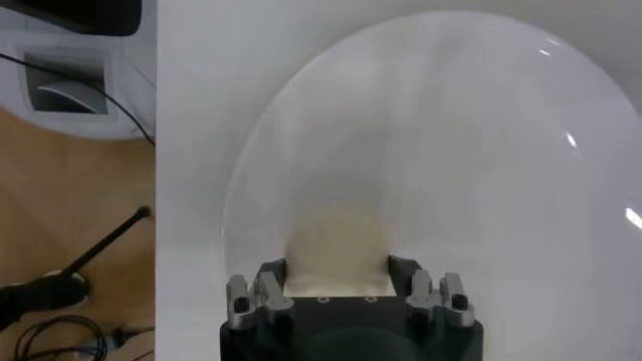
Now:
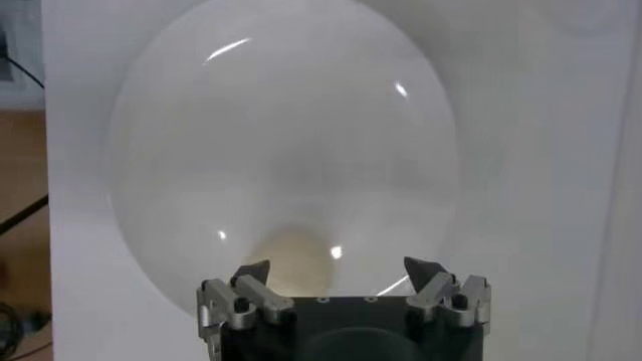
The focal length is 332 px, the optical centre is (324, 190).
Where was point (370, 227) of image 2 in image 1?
[528, 311]
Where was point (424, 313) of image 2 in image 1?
on the gripper
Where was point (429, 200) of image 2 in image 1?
[615, 281]
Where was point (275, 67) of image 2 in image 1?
[418, 114]
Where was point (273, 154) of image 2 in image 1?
[410, 219]
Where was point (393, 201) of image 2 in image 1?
[561, 279]
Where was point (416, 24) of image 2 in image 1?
[597, 49]
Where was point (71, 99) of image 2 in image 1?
[183, 156]
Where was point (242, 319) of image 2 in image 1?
on the gripper
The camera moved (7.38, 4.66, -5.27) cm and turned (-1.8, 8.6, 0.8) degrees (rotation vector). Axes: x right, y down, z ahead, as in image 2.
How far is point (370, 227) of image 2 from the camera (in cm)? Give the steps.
Same point in image 1: (528, 311)
Lens distortion: small
Without the rotation = (528, 311) rotated by (1.8, -8.6, -0.8) degrees = (464, 289)
Shift in x = 464 - 370 = 94 px
Pixels from centre = 464 - 324 = 140 px
Depth = (focal length * move right - pixels from centre * move ahead) / shift = (332 * 7.38 - 140 * (-5.27)) / 94 = (2450.16 - (-737.8)) / 94 = 3187.96 / 94 = 33.9 cm
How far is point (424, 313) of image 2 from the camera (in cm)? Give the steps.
Same point in image 1: it moves with the camera, so can't triangulate
Estimated depth: about 14.9 cm
